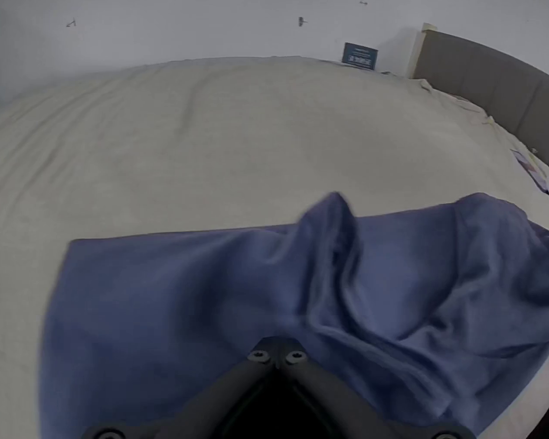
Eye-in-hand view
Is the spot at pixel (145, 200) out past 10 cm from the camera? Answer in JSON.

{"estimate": true}

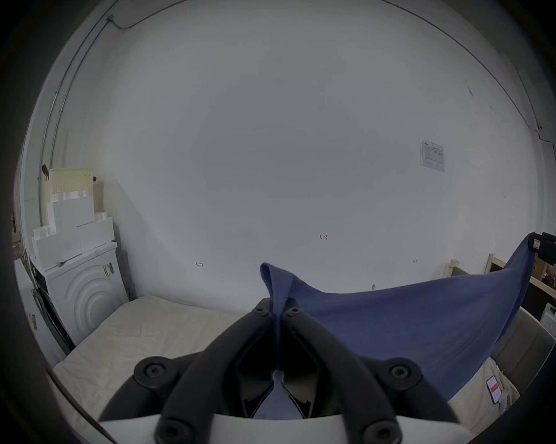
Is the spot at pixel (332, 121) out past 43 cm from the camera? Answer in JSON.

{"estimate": true}

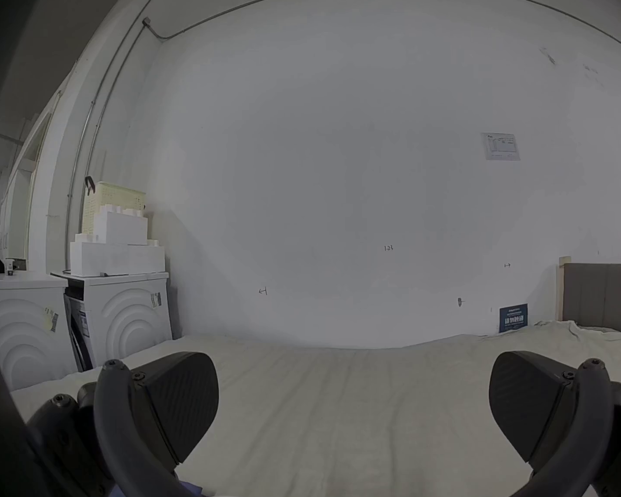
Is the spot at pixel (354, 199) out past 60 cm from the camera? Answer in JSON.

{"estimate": true}

